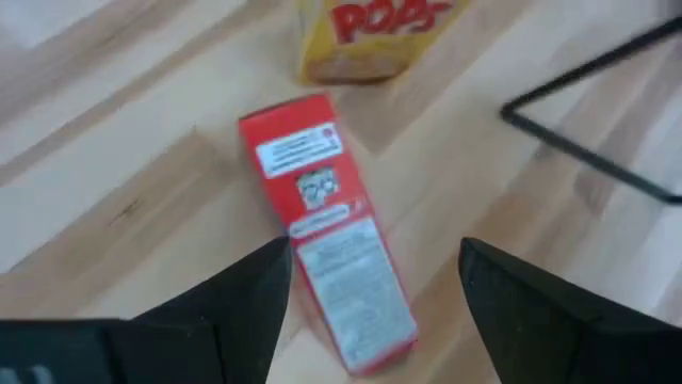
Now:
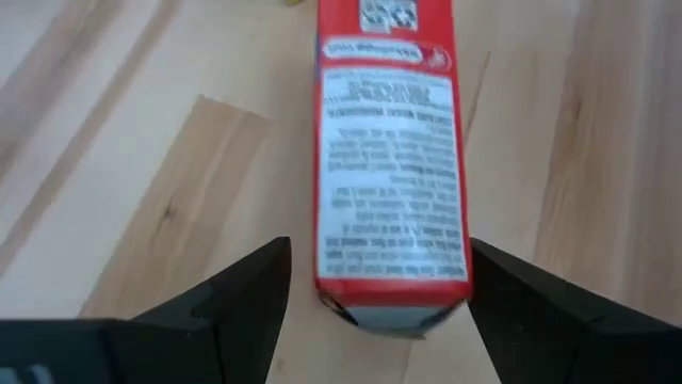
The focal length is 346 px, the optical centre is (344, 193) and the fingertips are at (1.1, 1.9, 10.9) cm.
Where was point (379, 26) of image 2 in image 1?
[316, 200]
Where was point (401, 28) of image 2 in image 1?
[329, 195]
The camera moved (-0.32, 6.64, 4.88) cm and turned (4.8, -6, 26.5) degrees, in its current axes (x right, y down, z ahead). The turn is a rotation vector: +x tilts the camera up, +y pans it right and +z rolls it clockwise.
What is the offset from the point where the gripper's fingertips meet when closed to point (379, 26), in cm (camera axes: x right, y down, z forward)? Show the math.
Match in image 1: (316, 200)
Lens distortion: small
Without the rotation = (316, 200) rotated by (-4.8, 6, -26.5) degrees = (364, 232)
Shift in y = 232 − 26 = 206 px
Pixels from centre = 232 − 193 = 39 px
Depth = (focal length × move down − pixels from centre × move ahead) / shift = (346 × 6.64 − 39 × 4.88) / 206 = (2297.44 − 190.32) / 206 = 2107.12 / 206 = 10.2 cm
Right of the camera = (x − centre x) × depth / focal length = (379 − 344) × 10.2 / 346 = 1.0 cm
Down from the camera = (y − centre y) × depth / focal length = (26 − 193) × 10.2 / 346 = -4.9 cm
From the fingertips = (right, down, depth) − fingertips = (1.0, -4.9, 10.2) − (1.1, 1.9, 10.9) = (-0.1, -6.8, -0.7) cm
Is that point where the fingertips would close? no
